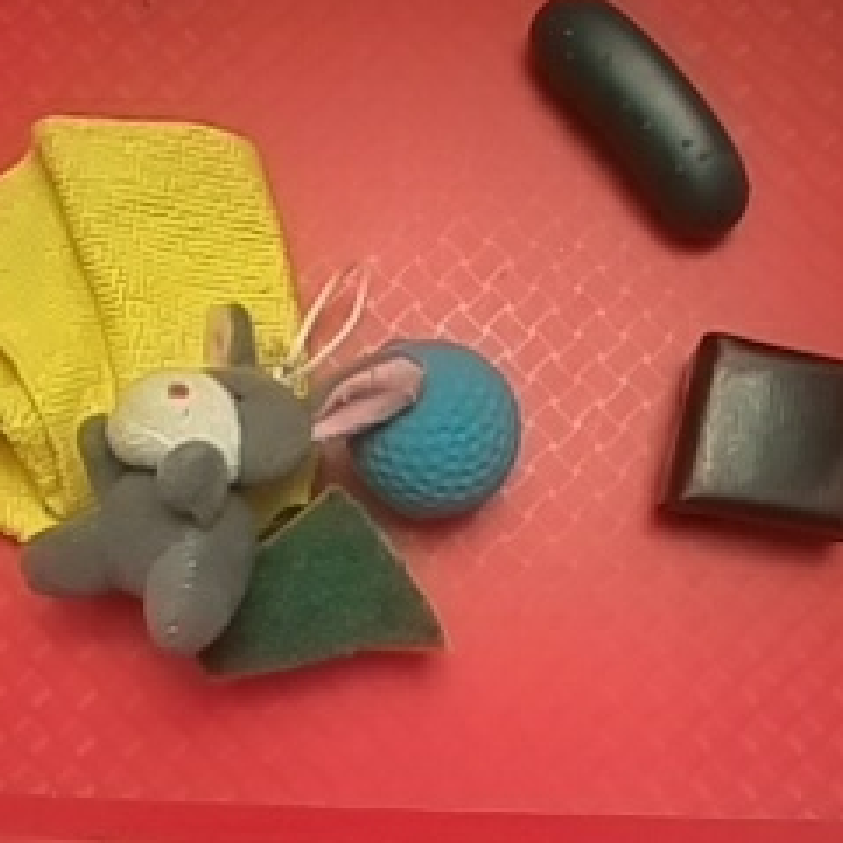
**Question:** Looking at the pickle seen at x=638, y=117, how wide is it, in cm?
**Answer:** 2.7 cm.

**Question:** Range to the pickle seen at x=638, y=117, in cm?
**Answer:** 27.9 cm.

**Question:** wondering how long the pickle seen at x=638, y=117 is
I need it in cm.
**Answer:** 7.2 cm.

